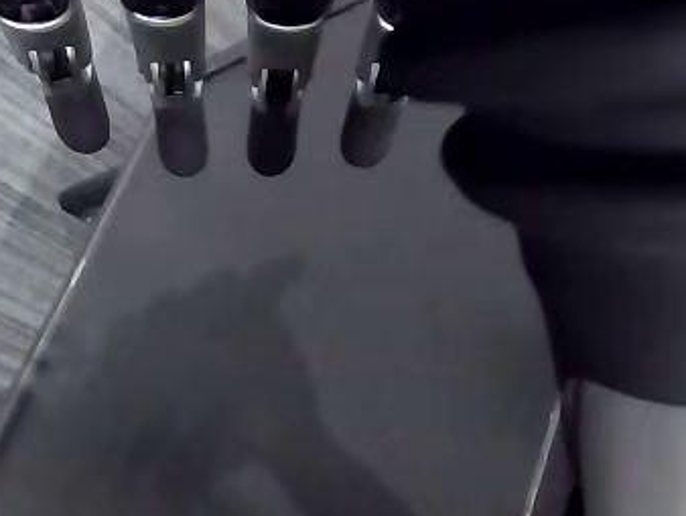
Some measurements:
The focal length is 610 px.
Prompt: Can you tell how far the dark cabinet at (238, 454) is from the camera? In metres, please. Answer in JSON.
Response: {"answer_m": 0.190}

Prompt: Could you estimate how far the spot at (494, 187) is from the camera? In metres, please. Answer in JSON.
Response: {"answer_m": 0.067}

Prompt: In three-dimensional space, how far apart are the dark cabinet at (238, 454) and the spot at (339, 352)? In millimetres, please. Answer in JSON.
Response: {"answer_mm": 47}

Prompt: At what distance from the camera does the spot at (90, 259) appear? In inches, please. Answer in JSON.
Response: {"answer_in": 14.4}

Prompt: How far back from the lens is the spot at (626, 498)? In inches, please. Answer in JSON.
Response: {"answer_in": 3.1}

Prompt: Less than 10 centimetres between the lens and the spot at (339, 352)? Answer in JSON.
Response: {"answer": false}

